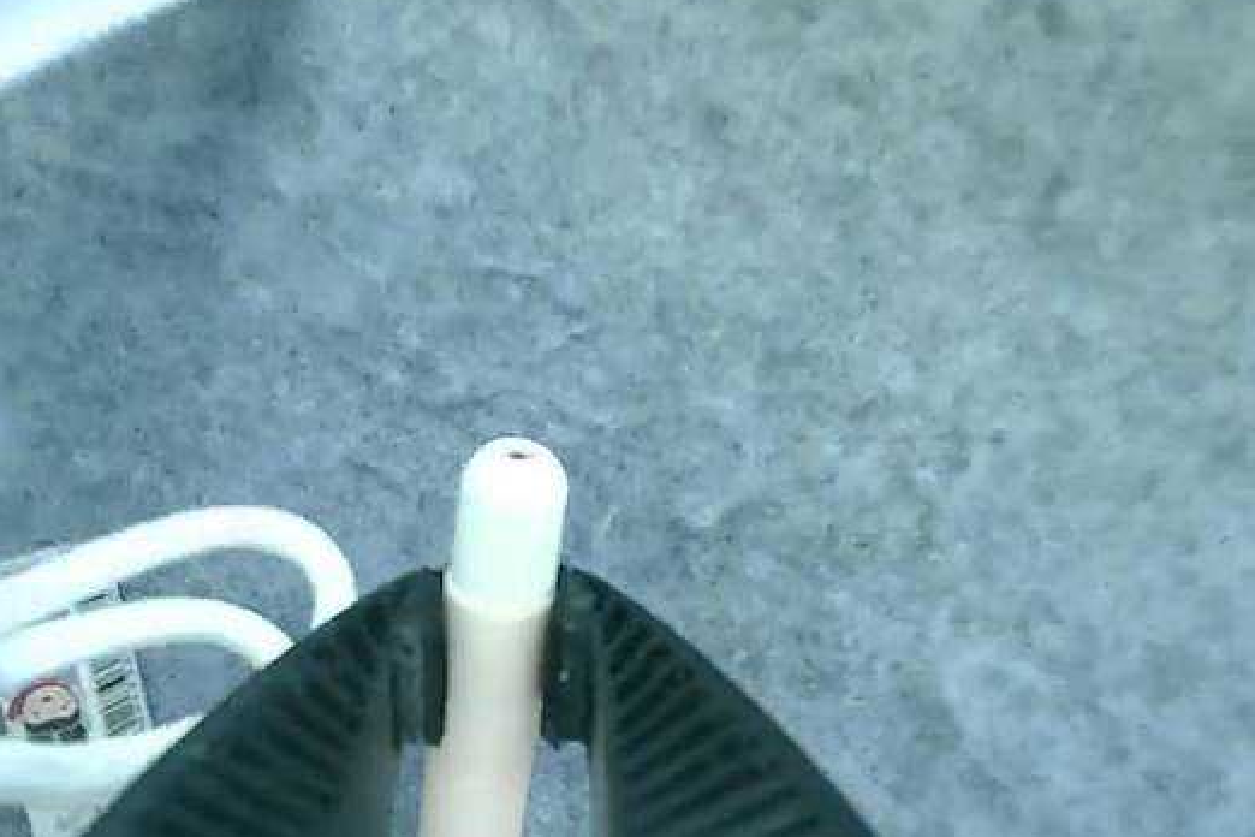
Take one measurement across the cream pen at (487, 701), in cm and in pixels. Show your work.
Actual size ≈ 1.1 cm
Edges: (446, 697), (539, 708)
Size in pixels = √((539 - 446)² + (708 - 697)²) = 94 px
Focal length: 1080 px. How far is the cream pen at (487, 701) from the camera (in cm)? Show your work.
Distance = focal length × actual size / size in pixels = 1080 × 1.1 / 94 = 12.6 cm
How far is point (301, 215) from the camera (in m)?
0.18
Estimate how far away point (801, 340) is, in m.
0.18
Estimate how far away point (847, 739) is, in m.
0.17
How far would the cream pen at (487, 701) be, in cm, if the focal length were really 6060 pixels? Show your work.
Distance = focal length × actual size / size in pixels = 6060 × 1.1 / 94 = 70.9 cm
